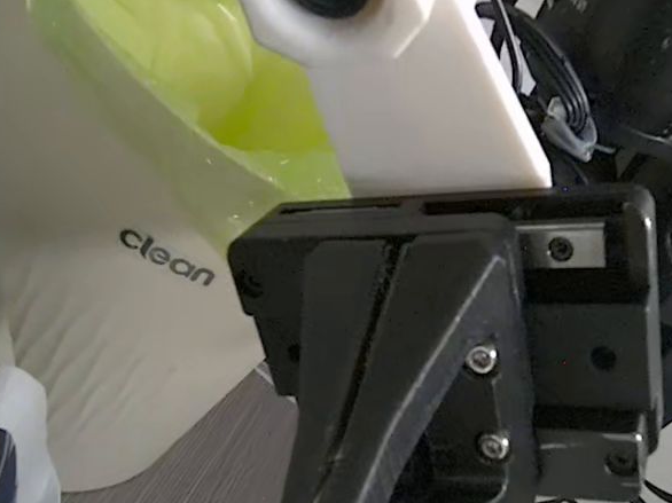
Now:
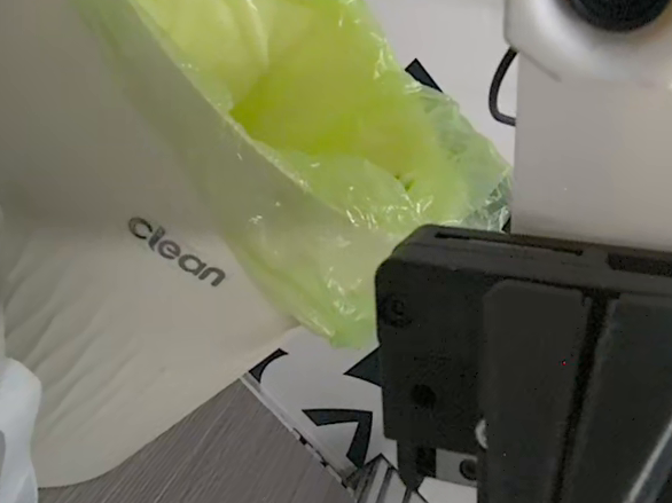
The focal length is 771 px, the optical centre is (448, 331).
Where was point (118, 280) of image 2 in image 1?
[118, 289]
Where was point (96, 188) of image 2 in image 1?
[87, 206]
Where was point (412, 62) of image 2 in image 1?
hidden
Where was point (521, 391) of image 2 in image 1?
moved
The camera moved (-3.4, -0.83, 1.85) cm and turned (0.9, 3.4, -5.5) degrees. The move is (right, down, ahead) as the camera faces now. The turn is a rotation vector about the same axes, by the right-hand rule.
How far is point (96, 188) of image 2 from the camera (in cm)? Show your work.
Same point in image 1: (87, 206)
Lens distortion: small, but non-square pixels can throw off triangulation
Estimated depth ≈ 34.5 cm
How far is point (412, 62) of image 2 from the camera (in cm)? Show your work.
Same point in image 1: hidden, so can't triangulate
Estimated depth ≈ 63.1 cm
